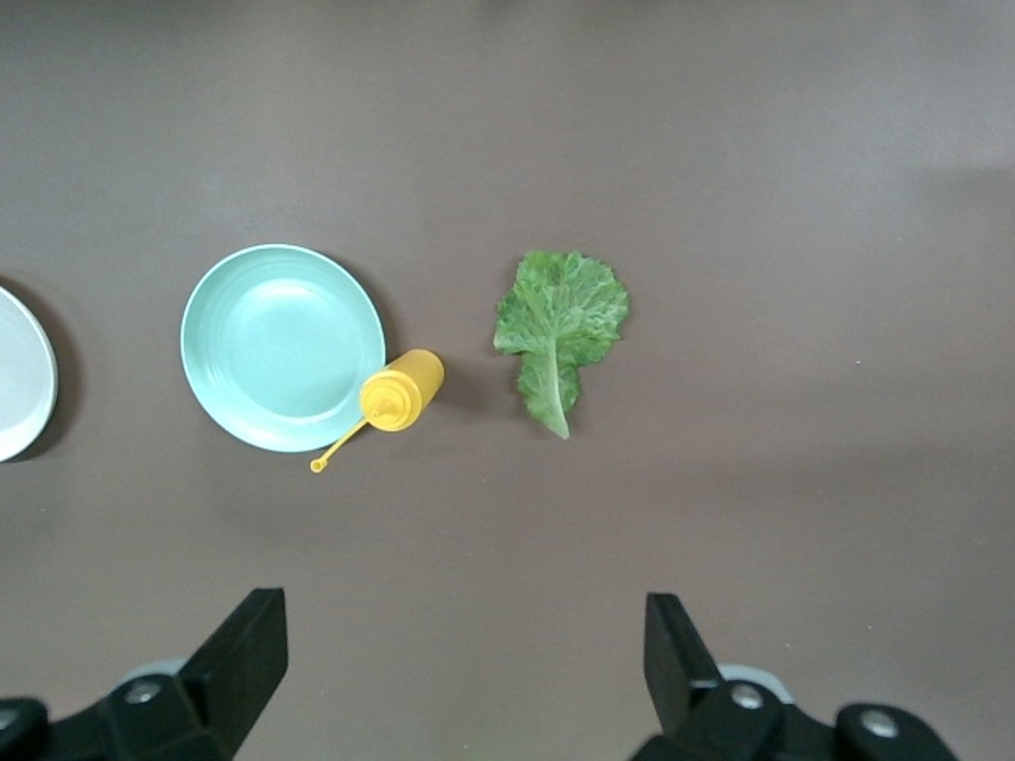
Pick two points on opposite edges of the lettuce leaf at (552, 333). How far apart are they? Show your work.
True span ≈ 14.4 cm
Opposite edges: (521, 394), (591, 257)
Span in the image = √((591 − 521)² + (394 − 257)²) = 154 px
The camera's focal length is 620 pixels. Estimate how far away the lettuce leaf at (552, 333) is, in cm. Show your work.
Depth = focal length × true span / span in the image = 620 × 14.4 / 154 = 58.0 cm
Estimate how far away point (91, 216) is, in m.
0.592
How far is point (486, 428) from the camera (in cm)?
61.5
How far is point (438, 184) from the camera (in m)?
0.572
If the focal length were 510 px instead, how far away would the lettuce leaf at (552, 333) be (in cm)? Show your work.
Depth = focal length × true span / span in the image = 510 × 14.4 / 154 = 47.7 cm
